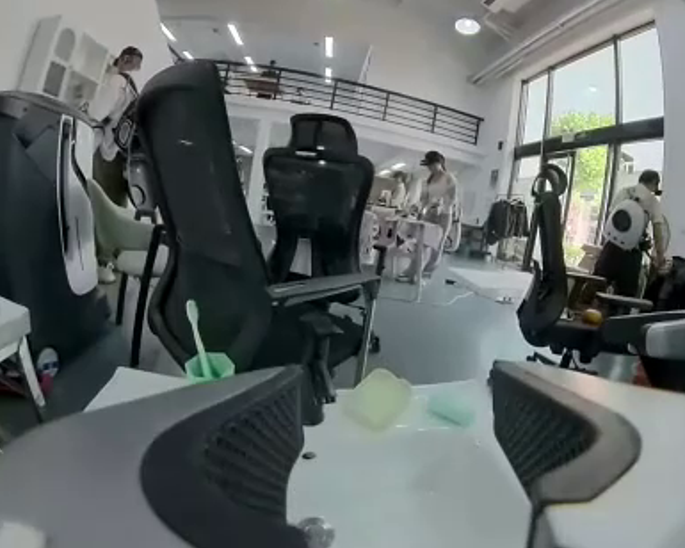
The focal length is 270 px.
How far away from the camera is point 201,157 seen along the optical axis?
0.366 metres

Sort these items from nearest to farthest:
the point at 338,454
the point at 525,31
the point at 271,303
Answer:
1. the point at 338,454
2. the point at 271,303
3. the point at 525,31

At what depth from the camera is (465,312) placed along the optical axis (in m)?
2.279

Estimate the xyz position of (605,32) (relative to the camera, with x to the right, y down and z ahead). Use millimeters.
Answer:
(4155, -3952, 1961)

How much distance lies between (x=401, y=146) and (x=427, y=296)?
14.927 feet

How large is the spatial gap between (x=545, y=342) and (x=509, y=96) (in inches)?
248.37

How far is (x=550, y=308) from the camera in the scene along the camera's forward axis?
3.019 feet

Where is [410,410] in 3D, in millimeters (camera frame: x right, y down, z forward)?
(111, 246, 450)

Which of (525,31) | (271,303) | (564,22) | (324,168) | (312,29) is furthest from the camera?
(312,29)

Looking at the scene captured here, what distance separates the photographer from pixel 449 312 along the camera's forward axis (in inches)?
88.28

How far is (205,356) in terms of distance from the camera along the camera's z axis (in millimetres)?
402

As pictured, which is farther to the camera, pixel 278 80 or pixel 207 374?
pixel 278 80

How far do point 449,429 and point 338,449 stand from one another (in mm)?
183

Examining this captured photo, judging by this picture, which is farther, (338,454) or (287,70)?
(287,70)

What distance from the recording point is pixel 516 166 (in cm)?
482.0

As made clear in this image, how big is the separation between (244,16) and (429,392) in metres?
7.727

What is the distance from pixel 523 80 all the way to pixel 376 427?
286.47 inches

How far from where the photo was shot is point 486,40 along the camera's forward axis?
4454 mm

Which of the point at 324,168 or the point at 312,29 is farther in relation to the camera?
the point at 312,29

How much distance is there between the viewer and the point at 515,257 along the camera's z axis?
4733 mm

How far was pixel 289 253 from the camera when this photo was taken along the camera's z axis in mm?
1182

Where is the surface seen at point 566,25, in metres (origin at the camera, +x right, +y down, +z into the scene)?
(3.704, -4.320, 2.402)

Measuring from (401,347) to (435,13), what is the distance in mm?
7204
